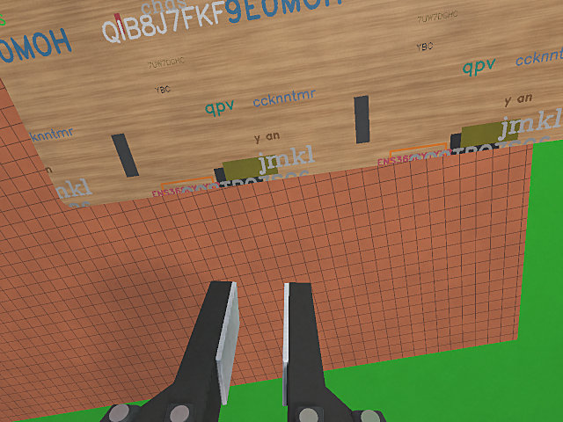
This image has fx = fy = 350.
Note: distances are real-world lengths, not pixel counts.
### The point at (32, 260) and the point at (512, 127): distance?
537 mm

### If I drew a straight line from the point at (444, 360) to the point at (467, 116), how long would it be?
1730 mm

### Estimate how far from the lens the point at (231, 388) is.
1821 mm

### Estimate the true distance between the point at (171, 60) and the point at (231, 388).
1849 mm

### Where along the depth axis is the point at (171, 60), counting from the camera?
310 mm

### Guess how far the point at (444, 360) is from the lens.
1718 mm

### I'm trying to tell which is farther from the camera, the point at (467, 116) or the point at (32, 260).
the point at (32, 260)

